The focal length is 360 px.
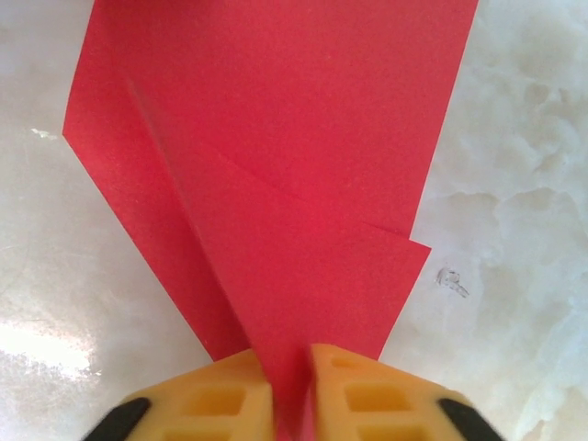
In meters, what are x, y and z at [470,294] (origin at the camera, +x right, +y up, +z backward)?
(0.060, -0.024, -0.121)

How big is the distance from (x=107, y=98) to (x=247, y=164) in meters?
0.036

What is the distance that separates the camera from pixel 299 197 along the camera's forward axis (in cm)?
9.8

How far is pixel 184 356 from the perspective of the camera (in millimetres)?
95

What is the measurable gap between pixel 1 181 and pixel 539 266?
0.163 metres

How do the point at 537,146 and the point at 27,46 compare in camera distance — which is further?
the point at 537,146

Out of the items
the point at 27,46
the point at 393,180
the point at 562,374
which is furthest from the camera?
the point at 562,374

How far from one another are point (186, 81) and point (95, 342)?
6.8 cm

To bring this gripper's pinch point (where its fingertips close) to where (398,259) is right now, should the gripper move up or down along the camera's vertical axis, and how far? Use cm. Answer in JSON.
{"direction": "up", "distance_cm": 2.5}

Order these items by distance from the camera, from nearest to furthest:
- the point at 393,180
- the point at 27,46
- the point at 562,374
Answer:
the point at 27,46
the point at 393,180
the point at 562,374

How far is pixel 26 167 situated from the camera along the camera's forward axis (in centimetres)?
8.0

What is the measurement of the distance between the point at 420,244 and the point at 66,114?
0.101 metres

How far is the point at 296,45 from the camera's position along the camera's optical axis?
93mm

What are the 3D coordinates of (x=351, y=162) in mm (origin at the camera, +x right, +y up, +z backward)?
(16, 17, -101)

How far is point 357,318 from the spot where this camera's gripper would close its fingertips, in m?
0.024

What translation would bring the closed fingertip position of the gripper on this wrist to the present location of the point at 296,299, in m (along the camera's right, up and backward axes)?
(0.000, 0.015, -0.007)

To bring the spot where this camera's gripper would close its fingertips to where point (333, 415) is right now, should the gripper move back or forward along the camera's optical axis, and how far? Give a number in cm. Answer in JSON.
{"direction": "back", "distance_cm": 3.5}

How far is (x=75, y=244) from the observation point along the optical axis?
85mm

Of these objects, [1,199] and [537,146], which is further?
[537,146]

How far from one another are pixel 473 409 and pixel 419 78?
0.086 meters

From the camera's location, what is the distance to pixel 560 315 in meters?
0.135

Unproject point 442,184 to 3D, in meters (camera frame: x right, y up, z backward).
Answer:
(0.046, 0.013, -0.112)

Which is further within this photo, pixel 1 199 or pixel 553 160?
pixel 553 160

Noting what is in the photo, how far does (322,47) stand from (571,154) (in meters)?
0.099

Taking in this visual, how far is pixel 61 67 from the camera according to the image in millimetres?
80

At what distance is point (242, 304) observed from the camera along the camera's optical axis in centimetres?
9.6

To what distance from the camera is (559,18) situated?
11.8 cm
